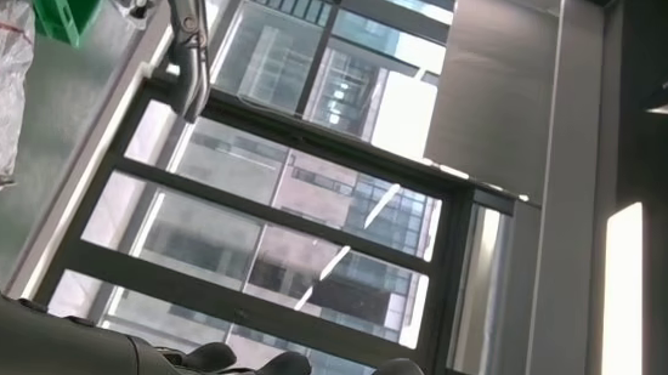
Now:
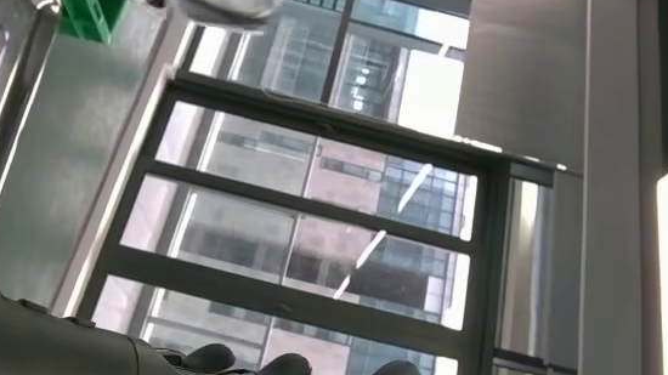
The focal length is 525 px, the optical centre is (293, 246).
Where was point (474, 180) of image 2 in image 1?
[439, 203]
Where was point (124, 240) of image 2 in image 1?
[85, 236]
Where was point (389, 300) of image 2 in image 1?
[350, 314]
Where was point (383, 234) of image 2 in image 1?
[347, 249]
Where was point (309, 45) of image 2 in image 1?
[290, 55]
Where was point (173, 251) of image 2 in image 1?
[135, 250]
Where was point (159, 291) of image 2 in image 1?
[118, 290]
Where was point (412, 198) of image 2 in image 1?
[379, 215]
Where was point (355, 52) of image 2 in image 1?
[335, 67]
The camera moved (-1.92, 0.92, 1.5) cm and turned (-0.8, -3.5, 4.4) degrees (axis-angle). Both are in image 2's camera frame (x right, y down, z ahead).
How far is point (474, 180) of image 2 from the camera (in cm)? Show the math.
Same point in image 1: (439, 203)
Lens distortion: small
Corrected for the turn = (439, 203) rotated by (0.8, 3.5, -4.4) degrees = (470, 182)
Disparity in x = 470 - 474 = -4 px, too small to triangulate
Depth by eye ≈ 287.1 cm
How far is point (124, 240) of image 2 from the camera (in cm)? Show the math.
Same point in image 1: (85, 236)
Lens distortion: small
Corrected for the turn = (85, 236) rotated by (0.8, 3.5, -4.4) degrees = (121, 243)
Disparity in x = 121 - 124 = -3 px, too small to triangulate
Depth by eye ≈ 272.7 cm
